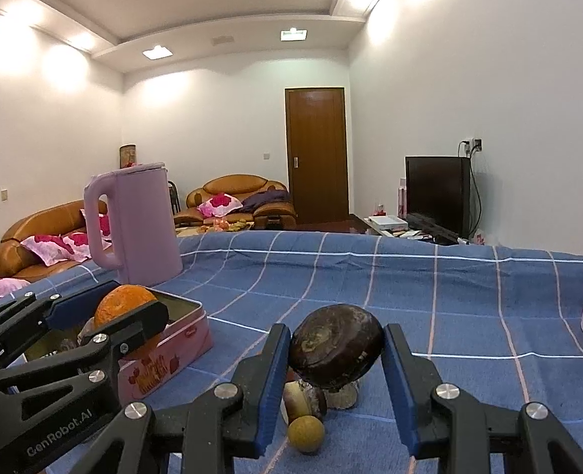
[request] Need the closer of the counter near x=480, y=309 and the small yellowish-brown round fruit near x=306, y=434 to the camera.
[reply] the small yellowish-brown round fruit
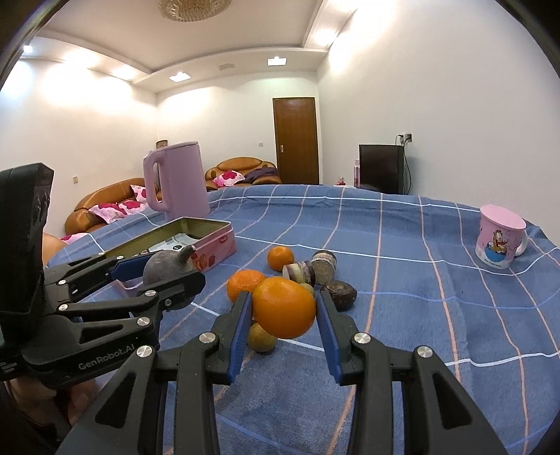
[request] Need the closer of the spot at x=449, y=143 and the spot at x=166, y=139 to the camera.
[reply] the spot at x=449, y=143
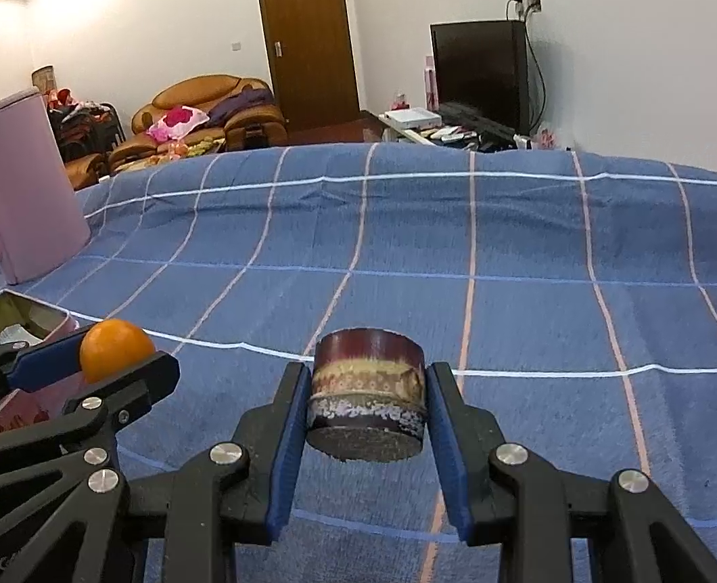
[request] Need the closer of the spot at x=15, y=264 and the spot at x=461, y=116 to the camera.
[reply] the spot at x=15, y=264
